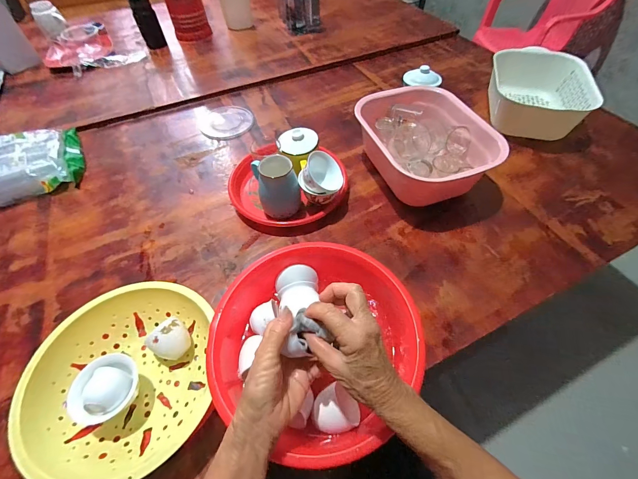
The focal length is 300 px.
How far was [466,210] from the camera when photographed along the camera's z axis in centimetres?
60.8

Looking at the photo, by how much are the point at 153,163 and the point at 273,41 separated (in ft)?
2.163

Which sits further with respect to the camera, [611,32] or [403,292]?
[611,32]

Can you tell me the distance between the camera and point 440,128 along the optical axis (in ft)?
2.097

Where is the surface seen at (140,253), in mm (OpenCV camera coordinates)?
(-347, 27, 577)

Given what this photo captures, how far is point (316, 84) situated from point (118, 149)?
0.583 m

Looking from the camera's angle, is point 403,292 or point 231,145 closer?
point 403,292

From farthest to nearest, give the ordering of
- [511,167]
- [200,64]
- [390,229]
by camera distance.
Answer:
[200,64] > [511,167] > [390,229]

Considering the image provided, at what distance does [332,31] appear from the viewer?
1.135m

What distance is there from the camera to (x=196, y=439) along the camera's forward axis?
1.340 feet

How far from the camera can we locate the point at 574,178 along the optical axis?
2.143 feet

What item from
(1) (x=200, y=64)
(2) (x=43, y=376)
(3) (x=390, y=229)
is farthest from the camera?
(1) (x=200, y=64)

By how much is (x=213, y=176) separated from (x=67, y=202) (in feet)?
1.054

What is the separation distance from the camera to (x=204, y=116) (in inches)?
32.62

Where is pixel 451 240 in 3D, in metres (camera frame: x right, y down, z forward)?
(0.256, 0.001, 0.572)

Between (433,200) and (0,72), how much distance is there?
1.356 meters

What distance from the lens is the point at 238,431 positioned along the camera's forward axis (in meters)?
0.280

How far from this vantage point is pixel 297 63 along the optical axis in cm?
97.1

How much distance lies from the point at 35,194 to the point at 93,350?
451mm

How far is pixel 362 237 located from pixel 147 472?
0.461 m

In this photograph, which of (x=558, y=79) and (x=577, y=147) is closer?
(x=577, y=147)

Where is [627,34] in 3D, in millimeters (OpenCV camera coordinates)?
(1352, -899, 1301)

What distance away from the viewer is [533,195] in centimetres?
62.7
